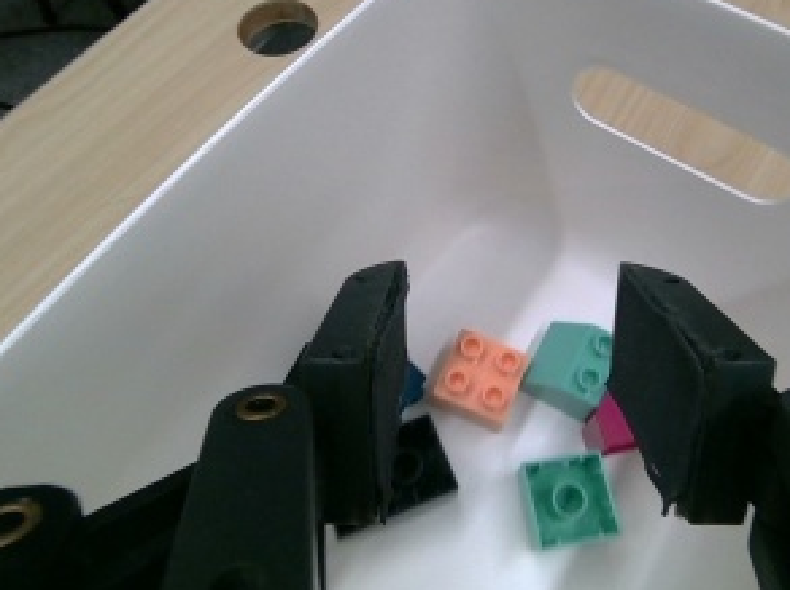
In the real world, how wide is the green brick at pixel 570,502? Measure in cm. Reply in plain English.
3.1 centimeters
